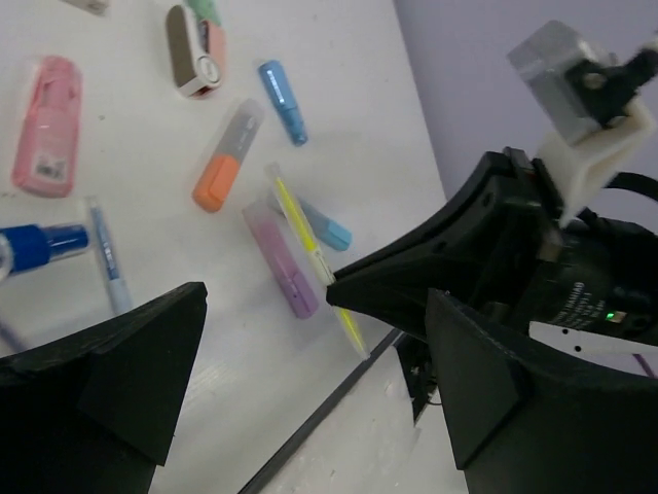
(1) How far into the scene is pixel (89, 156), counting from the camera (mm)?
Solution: 248 mm.
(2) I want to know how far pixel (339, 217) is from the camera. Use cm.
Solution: 46.3 cm.
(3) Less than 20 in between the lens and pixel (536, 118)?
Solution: Nope.
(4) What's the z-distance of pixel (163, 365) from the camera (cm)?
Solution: 11.5 cm.
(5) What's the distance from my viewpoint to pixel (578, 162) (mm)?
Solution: 162 mm.
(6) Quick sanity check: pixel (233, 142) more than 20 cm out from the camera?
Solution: Yep.
